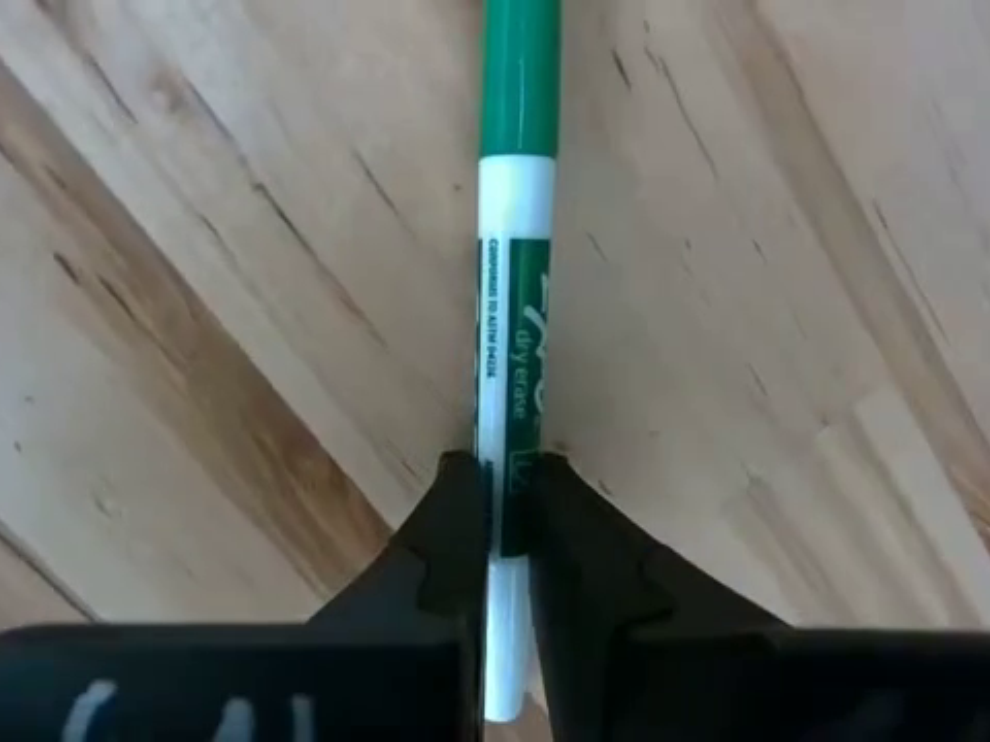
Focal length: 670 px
(1) Where does the green-and-white plastic marker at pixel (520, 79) lie vertically with respect to the gripper's line of approach, according to the wrist camera, in millimeters?
Solution: Offset is 62 millimetres up.
